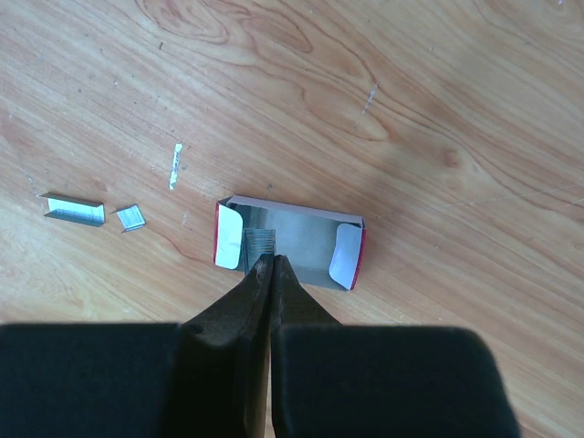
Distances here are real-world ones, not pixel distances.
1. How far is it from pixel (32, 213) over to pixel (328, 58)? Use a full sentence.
The real-world distance between pixel (32, 213) and pixel (328, 58) is approximately 19.2 centimeters.
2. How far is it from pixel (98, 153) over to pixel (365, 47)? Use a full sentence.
The real-world distance between pixel (98, 153) and pixel (365, 47) is approximately 14.6 centimeters.
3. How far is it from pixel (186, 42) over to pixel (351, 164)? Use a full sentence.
The real-world distance between pixel (186, 42) and pixel (351, 164) is approximately 9.5 centimeters.
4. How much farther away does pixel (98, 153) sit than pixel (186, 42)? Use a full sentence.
The depth gap between pixel (186, 42) and the farther pixel (98, 153) is 2.8 centimeters.
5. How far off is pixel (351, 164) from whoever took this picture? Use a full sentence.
From the viewpoint of this photo, pixel (351, 164) is 17.2 centimeters away.
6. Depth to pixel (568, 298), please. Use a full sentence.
The estimated depth of pixel (568, 298) from the camera is 18.4 centimeters.
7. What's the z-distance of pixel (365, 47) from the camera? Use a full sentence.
Relative to the camera, pixel (365, 47) sits at a depth of 15.1 centimeters.
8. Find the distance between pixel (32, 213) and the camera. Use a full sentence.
Pixel (32, 213) appears at a camera distance of 21.1 centimeters.
